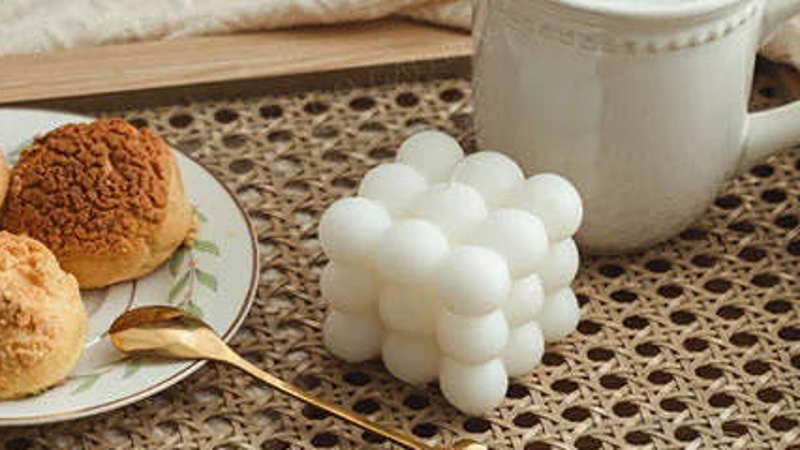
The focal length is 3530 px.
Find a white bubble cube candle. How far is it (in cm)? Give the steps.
Location: (451, 269)
Opposite edges: (322, 285), (577, 252)
Size in the image = sqrt((577 - 322)**2 + (285 - 252)**2) = 257 px
Actual size ~ 7.2 cm
Distance from the camera = focal length * actual size / size in the image = 3530 * 7.2 / 257 = 98.9 cm
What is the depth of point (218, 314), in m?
1.022
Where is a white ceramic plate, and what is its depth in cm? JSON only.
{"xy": [100, 366], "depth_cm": 100.5}
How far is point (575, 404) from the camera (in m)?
1.012
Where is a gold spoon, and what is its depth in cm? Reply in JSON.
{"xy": [211, 344], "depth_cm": 101.0}
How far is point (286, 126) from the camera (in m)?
1.126
